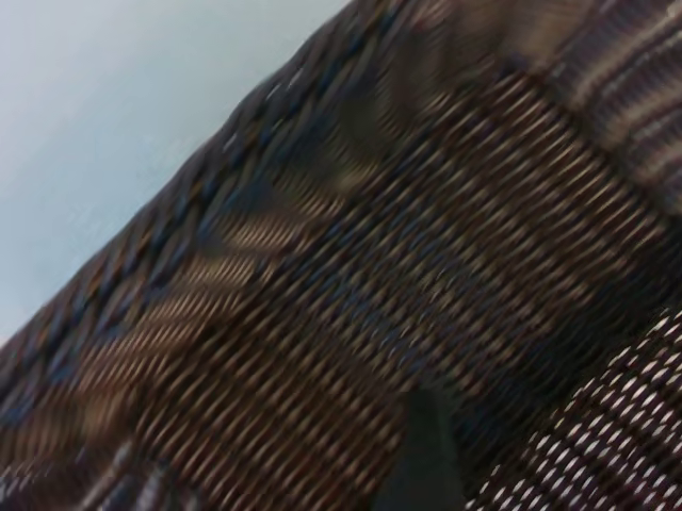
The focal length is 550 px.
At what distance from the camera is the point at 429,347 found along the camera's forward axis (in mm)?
283

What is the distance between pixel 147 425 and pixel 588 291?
0.235 meters

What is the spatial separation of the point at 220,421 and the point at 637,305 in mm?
222

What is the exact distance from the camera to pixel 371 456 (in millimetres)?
283

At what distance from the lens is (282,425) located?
0.281 metres

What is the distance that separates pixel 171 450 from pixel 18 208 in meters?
0.151

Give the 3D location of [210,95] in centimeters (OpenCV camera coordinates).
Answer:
(-7.2, -7.7, 29.1)

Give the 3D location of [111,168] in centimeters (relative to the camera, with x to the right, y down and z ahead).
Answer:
(-12.6, -3.9, 29.4)

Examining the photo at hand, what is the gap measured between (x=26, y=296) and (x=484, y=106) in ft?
0.858

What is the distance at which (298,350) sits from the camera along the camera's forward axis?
0.280 meters

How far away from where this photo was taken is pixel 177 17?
28.6 cm

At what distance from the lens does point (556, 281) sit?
28.5 cm

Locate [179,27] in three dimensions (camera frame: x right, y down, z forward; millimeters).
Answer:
(-87, -111, 286)

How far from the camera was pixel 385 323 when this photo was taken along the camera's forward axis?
281 mm

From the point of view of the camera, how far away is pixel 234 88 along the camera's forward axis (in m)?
0.291

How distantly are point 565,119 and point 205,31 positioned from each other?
0.190 m

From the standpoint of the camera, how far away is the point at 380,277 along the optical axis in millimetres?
280
